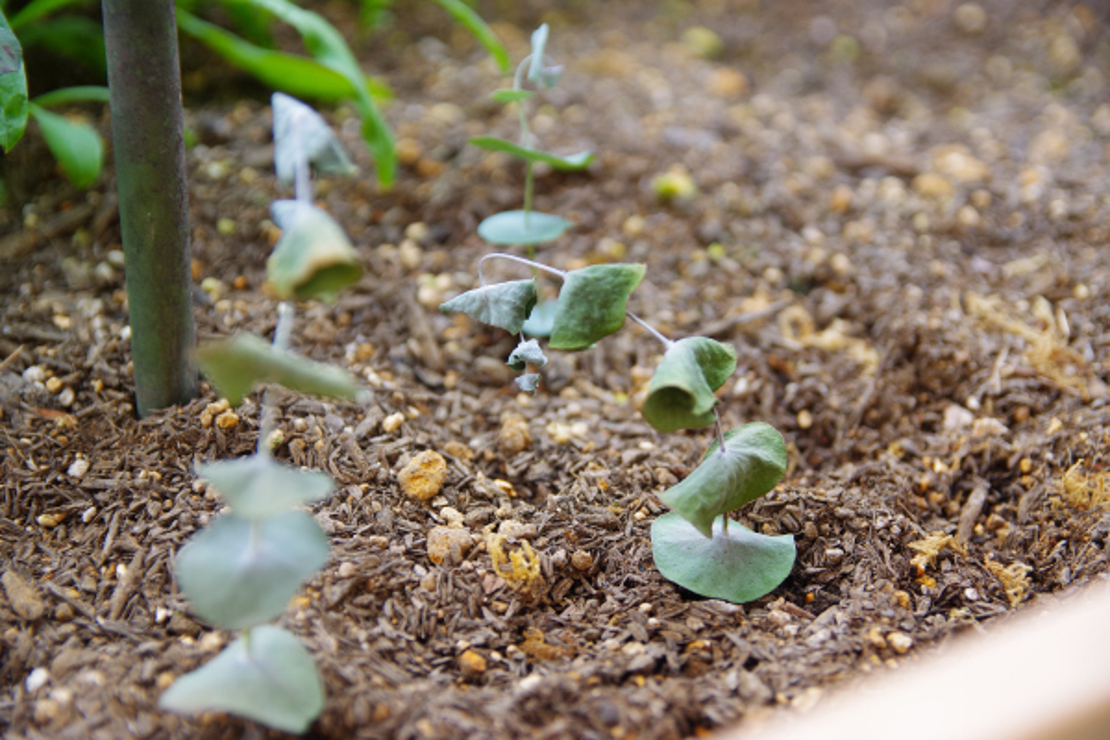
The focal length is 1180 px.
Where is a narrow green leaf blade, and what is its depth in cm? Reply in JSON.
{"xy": [269, 369], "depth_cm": 27.5}
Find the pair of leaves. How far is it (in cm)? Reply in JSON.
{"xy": [572, 306], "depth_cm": 32.9}
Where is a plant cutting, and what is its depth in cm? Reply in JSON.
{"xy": [271, 487], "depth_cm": 27.1}
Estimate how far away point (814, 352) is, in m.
0.465
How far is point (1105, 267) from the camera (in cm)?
49.1
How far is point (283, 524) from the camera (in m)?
0.284
